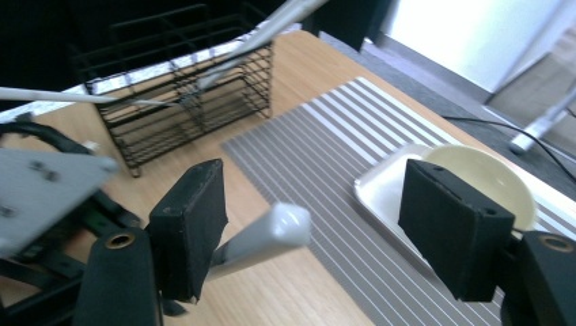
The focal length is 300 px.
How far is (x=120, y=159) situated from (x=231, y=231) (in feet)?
0.590

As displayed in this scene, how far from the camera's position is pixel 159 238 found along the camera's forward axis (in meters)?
0.071

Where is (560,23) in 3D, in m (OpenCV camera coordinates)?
(1.212, -0.616, 1.307)

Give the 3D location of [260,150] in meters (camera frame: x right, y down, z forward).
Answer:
(-0.037, -0.017, 0.407)

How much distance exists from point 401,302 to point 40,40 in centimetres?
127.9

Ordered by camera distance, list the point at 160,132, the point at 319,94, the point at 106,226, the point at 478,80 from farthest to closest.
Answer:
the point at 478,80
the point at 319,94
the point at 160,132
the point at 106,226

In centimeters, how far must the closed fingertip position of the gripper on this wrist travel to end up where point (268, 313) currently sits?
21.6

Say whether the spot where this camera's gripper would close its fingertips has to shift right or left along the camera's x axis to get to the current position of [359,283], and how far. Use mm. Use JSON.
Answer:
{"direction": "right", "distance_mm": 65}

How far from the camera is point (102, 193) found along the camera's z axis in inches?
8.35

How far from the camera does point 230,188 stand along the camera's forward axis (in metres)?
0.365

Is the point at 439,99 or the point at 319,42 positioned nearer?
the point at 319,42

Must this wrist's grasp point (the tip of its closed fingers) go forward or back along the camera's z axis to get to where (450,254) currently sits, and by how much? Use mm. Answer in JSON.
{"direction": "back", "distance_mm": 34}

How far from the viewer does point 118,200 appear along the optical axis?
1.121ft

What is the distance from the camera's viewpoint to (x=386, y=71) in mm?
1715

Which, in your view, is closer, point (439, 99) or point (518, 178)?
point (518, 178)

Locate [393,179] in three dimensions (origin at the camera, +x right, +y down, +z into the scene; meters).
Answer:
(0.139, 0.023, 0.388)

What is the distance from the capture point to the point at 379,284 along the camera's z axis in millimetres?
302

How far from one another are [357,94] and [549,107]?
1.647 metres

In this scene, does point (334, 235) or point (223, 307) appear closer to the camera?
point (223, 307)

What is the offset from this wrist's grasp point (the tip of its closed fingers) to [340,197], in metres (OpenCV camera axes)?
(0.057, 0.037, 0.254)

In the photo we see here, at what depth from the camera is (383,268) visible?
0.313 m

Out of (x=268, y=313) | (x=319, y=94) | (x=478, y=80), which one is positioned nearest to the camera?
(x=268, y=313)

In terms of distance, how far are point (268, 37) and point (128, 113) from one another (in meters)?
0.239

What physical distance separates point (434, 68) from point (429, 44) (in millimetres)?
138

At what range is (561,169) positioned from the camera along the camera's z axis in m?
1.313

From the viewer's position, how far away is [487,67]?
149.4cm

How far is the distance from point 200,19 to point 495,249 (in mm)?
1471
